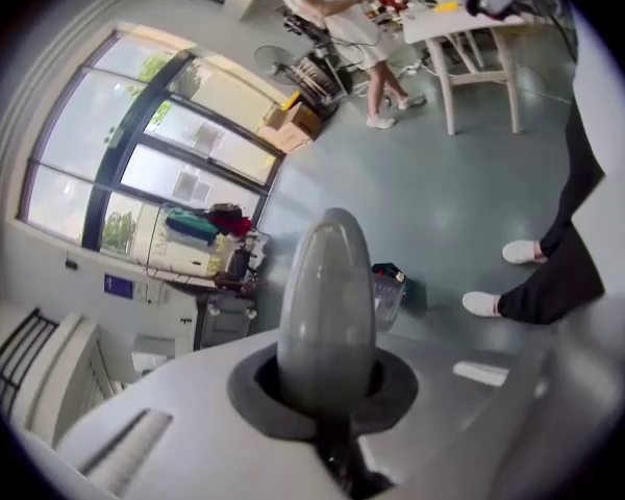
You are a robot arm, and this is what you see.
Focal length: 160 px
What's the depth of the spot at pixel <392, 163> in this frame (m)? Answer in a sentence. It's about 1.08 meters away.
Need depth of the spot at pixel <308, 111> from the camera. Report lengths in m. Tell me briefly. 1.88 meters.
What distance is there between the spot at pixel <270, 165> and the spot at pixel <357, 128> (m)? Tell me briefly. Best guess: 1.68 meters.
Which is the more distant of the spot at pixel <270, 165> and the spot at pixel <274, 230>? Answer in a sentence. That would be the spot at pixel <270, 165>.
